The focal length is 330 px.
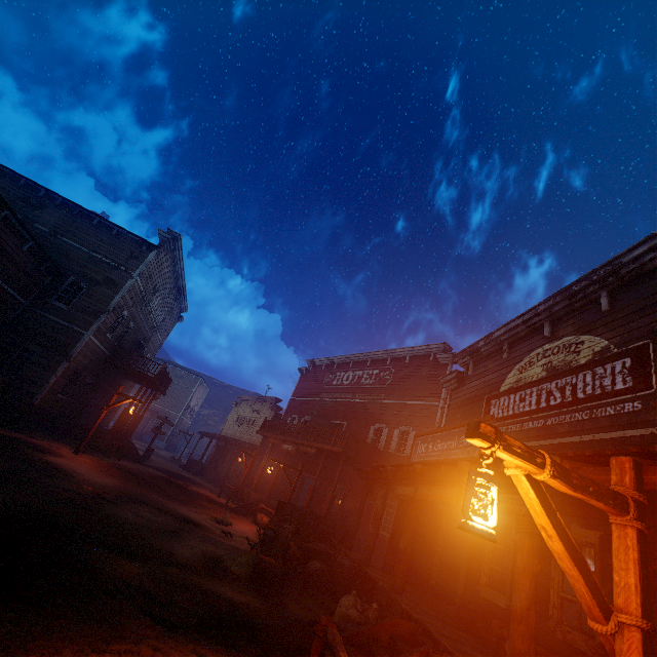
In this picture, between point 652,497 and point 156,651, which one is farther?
point 652,497

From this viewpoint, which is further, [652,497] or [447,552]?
[447,552]

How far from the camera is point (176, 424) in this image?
47688 millimetres

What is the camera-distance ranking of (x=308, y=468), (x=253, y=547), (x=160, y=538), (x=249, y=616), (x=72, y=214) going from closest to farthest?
(x=249, y=616), (x=160, y=538), (x=253, y=547), (x=72, y=214), (x=308, y=468)

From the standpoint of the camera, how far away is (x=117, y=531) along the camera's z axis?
24.3ft

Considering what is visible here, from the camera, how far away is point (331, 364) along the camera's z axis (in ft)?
94.9

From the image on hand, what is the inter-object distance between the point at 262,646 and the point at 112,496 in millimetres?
7697

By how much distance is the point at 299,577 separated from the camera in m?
9.70

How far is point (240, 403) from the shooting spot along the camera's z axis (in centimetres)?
3791

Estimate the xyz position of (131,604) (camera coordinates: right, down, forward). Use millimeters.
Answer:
(-2819, 3953, 4711)

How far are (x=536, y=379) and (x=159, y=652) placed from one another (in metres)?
9.19

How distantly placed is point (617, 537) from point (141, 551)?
8.03 meters

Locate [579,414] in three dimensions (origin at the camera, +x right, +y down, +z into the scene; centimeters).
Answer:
(530, 181, 693)

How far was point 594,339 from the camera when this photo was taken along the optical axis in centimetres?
736

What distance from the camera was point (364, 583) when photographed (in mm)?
8961

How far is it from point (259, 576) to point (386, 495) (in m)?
4.50

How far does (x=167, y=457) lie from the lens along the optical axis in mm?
37625

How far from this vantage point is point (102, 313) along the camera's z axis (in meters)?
17.4

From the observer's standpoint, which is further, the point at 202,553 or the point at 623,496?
the point at 202,553

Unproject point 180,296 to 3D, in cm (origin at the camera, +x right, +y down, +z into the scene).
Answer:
(-1278, -279, 2830)

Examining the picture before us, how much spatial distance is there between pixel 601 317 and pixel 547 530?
6.96 metres

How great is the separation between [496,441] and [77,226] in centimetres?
2303

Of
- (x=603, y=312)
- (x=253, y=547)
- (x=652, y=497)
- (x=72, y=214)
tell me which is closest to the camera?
(x=652, y=497)
